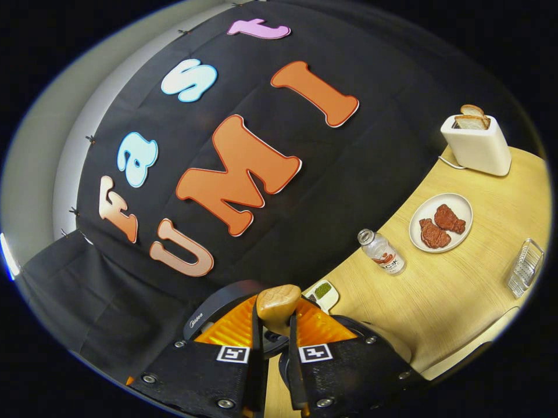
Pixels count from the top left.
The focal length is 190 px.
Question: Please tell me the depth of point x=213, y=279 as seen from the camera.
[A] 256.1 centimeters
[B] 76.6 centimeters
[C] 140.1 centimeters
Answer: B

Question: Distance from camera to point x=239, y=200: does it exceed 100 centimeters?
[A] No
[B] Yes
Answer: A

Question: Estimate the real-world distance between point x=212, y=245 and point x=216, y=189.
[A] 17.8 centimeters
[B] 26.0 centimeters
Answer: B

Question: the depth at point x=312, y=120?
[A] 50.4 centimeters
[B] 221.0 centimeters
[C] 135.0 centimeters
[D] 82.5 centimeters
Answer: A

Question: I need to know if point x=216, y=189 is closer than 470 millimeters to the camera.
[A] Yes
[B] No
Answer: B

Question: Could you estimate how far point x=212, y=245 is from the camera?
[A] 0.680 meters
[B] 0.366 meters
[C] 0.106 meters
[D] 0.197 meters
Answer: A

